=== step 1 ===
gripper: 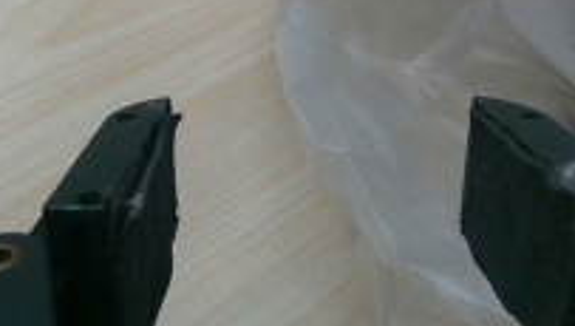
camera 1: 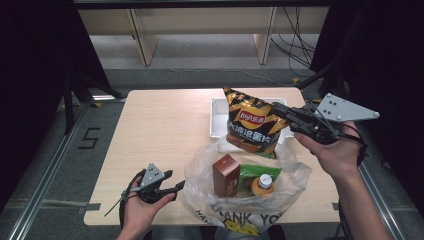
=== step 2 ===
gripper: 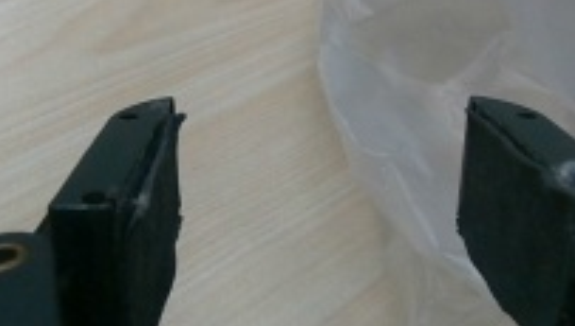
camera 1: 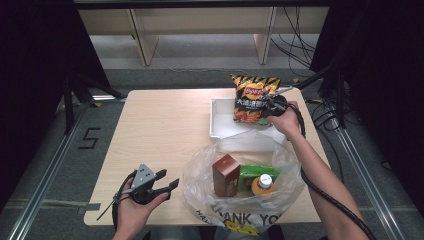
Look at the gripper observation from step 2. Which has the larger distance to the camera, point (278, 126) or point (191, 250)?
point (278, 126)

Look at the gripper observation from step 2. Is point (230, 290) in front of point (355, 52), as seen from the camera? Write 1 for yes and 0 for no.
1

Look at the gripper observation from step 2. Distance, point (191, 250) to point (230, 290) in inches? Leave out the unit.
0.7

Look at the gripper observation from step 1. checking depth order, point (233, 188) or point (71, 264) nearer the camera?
point (71, 264)

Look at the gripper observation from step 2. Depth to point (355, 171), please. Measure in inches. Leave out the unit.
7.8

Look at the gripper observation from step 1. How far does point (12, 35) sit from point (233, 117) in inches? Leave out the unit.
3.5

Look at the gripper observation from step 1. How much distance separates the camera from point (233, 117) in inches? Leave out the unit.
8.1

